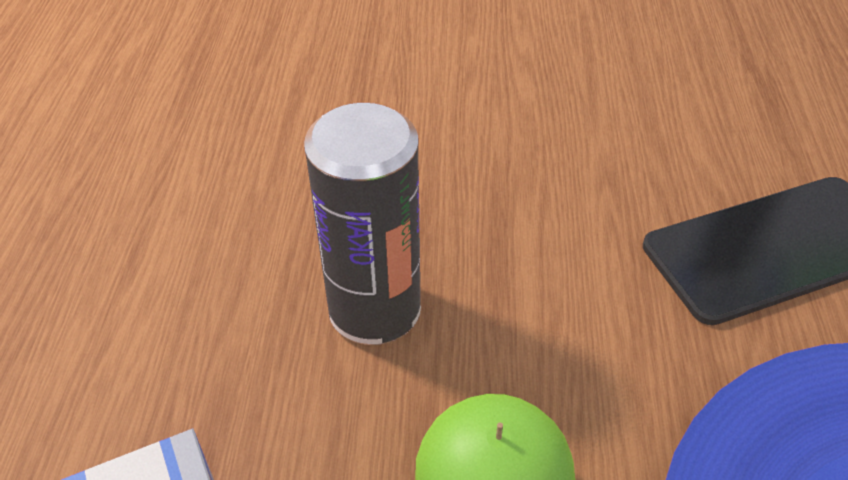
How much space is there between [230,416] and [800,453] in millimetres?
289

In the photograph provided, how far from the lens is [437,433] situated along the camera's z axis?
374 millimetres

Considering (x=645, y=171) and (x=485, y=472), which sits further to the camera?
(x=645, y=171)

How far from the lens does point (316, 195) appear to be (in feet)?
1.315

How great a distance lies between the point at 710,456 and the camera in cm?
41.3

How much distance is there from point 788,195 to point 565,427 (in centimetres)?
22.7

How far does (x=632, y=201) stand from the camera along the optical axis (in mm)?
551

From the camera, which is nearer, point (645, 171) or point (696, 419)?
point (696, 419)

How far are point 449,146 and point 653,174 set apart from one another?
0.139m

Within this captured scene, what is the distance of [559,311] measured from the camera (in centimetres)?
49.0

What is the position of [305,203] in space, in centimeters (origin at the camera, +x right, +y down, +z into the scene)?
(-7.7, -2.4, 55.1)

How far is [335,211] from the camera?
397 mm

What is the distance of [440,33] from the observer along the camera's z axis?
68.1 cm

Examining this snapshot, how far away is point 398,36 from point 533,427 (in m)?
0.401

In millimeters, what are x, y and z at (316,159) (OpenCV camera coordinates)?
(-49, -36, 384)

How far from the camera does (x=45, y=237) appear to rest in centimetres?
53.3

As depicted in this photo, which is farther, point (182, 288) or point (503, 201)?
point (503, 201)
